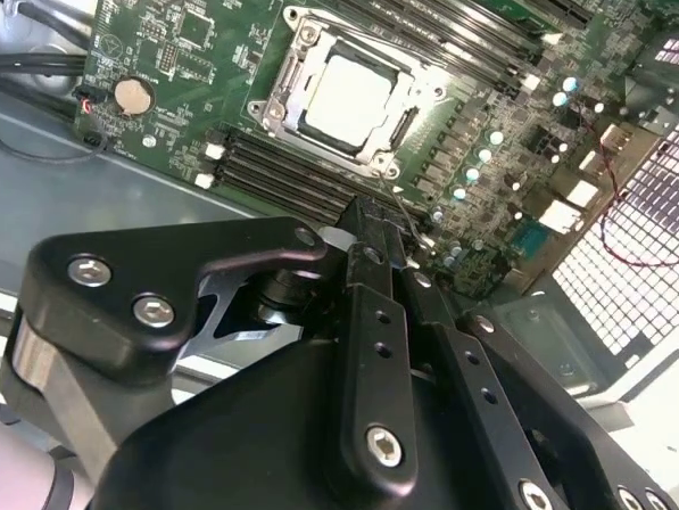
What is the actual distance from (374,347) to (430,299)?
0.039 meters

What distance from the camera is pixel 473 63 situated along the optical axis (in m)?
0.257

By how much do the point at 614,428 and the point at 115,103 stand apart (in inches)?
12.34

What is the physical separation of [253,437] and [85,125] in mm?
270

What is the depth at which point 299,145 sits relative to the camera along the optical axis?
0.278 metres

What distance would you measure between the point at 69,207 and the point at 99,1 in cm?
11.3

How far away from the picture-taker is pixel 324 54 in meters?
0.247

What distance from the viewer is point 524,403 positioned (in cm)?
9.8

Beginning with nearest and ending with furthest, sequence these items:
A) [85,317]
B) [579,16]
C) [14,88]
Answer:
[85,317] < [579,16] < [14,88]

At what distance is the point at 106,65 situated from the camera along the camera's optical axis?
0.253 m

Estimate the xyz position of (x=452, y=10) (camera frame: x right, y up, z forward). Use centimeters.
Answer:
(6.1, 13.2, 24.1)

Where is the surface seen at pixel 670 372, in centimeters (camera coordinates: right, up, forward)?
(14.9, -5.3, 20.3)

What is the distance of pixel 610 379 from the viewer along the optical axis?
0.216 metres

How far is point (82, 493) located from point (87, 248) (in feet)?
1.142

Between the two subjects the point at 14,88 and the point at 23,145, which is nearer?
the point at 23,145

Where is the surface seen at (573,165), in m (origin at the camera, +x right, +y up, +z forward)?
(0.147, 0.056, 0.282)

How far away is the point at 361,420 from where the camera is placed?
6.4 cm

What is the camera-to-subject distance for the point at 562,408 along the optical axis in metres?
0.095

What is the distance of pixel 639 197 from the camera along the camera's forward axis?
24.9cm

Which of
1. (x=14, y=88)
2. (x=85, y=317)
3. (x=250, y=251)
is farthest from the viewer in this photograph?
(x=14, y=88)

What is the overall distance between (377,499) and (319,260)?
0.059 meters

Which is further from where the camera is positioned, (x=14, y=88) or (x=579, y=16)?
(x=14, y=88)
